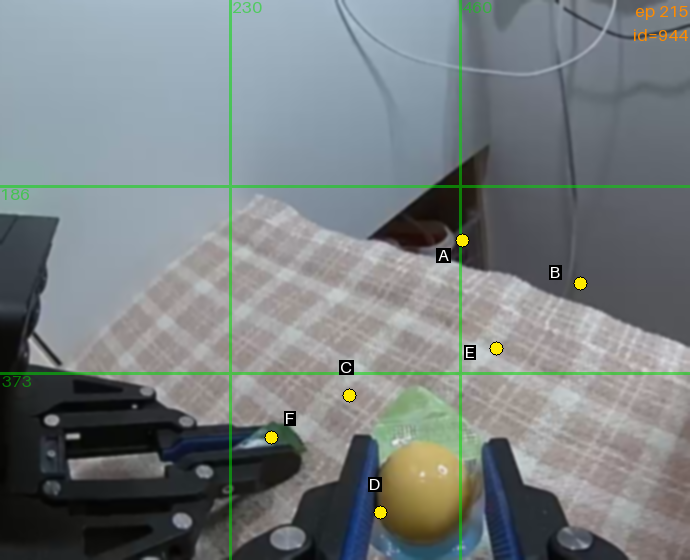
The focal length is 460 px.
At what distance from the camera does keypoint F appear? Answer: 7.5 inches
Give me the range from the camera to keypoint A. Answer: 29.0 inches
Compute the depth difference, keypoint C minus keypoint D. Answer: 4.2 inches
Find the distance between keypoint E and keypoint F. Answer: 4.5 inches
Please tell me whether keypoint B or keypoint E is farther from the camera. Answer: keypoint B
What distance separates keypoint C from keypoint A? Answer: 22.3 inches
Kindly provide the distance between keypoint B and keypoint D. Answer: 26.6 inches
